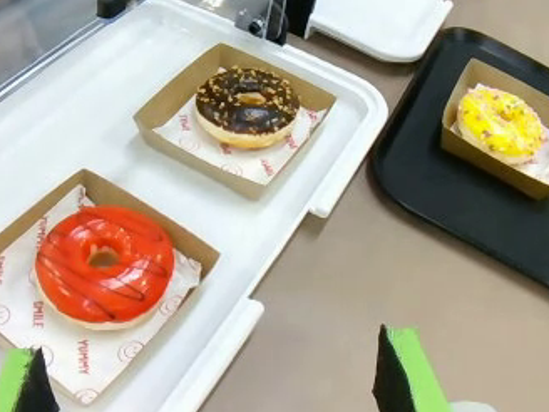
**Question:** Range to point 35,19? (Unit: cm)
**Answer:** Depth: 30.7 cm.

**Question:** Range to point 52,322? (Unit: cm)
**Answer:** Depth: 38.8 cm.

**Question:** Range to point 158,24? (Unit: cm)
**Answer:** Depth: 62.2 cm.

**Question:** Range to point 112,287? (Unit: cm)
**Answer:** Depth: 38.4 cm.

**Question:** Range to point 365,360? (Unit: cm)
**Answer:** Depth: 42.8 cm.

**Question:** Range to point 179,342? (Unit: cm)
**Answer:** Depth: 40.1 cm.

